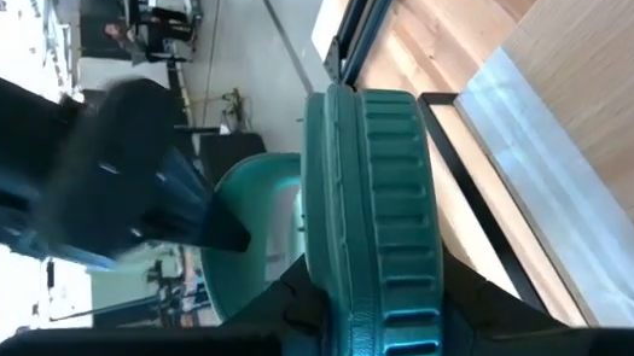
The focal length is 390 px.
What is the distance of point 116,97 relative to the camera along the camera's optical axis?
0.14m

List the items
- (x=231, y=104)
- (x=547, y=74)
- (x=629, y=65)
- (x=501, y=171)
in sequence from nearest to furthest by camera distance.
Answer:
(x=629, y=65), (x=547, y=74), (x=501, y=171), (x=231, y=104)

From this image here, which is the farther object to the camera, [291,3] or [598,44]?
[291,3]

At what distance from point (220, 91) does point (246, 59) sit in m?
1.02

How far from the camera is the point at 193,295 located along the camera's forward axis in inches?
135.58

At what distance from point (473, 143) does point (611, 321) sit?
0.12 meters

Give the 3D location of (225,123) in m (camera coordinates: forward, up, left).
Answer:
(4.604, 0.625, 1.053)

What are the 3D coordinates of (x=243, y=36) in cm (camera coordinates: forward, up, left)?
(396.7, 140.8, 72.9)

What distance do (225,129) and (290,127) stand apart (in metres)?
1.69

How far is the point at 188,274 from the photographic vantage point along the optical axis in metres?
3.31

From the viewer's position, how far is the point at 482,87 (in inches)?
9.62

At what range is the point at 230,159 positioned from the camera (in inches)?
138.69

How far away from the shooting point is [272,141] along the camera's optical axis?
348.2cm

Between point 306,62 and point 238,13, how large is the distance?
1731 mm

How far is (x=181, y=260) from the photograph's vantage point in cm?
342.6

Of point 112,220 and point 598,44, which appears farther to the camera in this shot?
point 598,44

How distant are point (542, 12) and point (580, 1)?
2.0 cm

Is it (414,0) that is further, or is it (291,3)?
(291,3)

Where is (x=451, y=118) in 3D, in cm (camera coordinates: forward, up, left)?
(25.7, 3.9, -9.0)

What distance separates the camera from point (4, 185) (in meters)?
0.15

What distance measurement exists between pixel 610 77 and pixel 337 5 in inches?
22.00

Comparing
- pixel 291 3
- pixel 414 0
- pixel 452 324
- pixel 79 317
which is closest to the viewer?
pixel 452 324

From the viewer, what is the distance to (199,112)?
5.23 m
